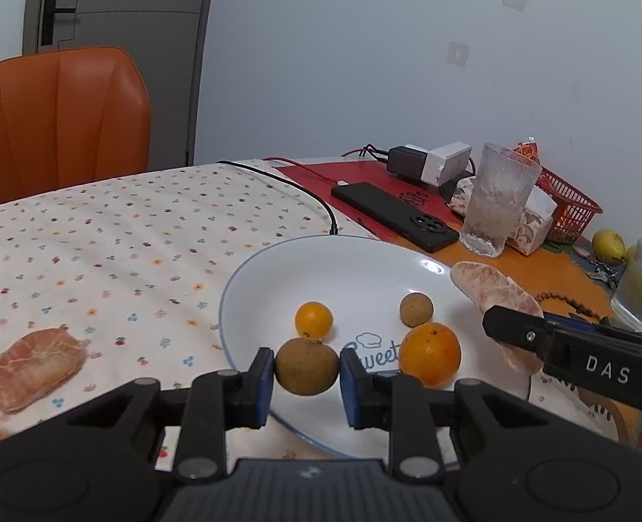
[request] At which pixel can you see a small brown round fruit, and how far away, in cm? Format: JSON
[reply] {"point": [306, 368], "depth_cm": 14.0}
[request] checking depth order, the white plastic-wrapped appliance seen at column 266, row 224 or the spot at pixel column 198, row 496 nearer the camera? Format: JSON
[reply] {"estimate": null}
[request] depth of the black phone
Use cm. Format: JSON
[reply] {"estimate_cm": 44.7}
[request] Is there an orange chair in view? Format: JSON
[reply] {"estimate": true}
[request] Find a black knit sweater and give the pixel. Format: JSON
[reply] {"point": null}
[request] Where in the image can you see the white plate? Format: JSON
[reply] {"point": [263, 284]}
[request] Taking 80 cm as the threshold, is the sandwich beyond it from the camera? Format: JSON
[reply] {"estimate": null}
